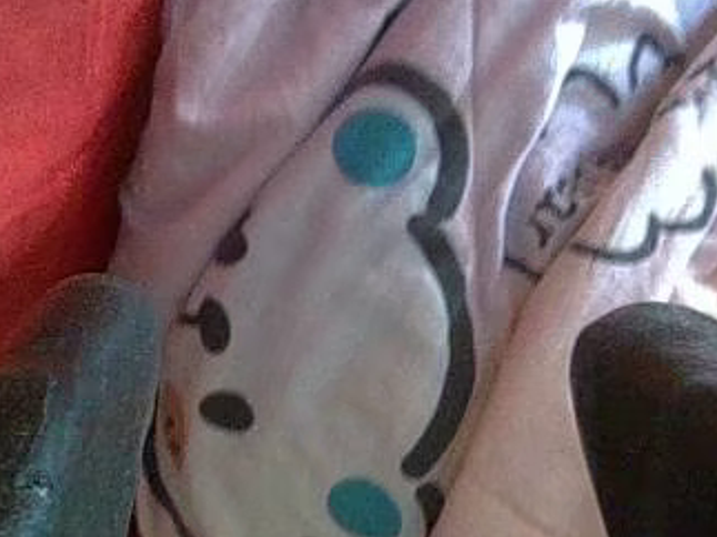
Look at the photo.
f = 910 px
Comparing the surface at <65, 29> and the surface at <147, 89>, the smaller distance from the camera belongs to the surface at <65, 29>.
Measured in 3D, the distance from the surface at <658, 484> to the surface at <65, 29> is 21.5 cm.
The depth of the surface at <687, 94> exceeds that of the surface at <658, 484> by 22.6 cm.
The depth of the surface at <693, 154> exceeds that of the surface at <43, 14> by 7.9 cm.
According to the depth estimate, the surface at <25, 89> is 24.4 cm from the camera.
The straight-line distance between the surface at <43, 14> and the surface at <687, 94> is 20.9 cm.
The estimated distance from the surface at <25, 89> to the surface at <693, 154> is 21.4 cm.
